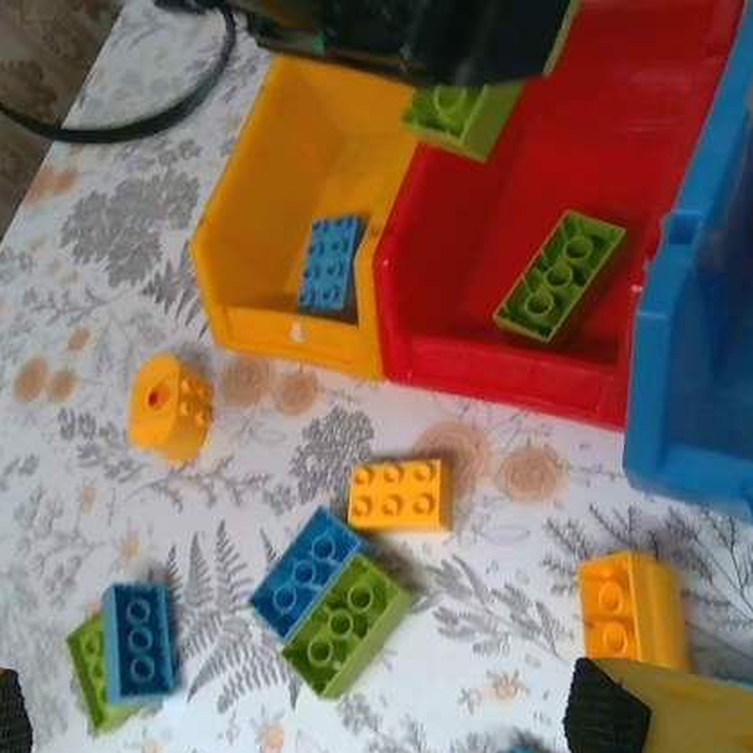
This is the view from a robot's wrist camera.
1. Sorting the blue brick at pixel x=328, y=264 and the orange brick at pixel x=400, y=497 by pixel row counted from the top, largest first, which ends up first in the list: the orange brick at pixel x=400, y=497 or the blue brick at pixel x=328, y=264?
the orange brick
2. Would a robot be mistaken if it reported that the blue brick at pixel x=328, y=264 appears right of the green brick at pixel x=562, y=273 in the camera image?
yes
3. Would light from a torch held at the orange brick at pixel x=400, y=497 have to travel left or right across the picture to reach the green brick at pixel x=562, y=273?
right
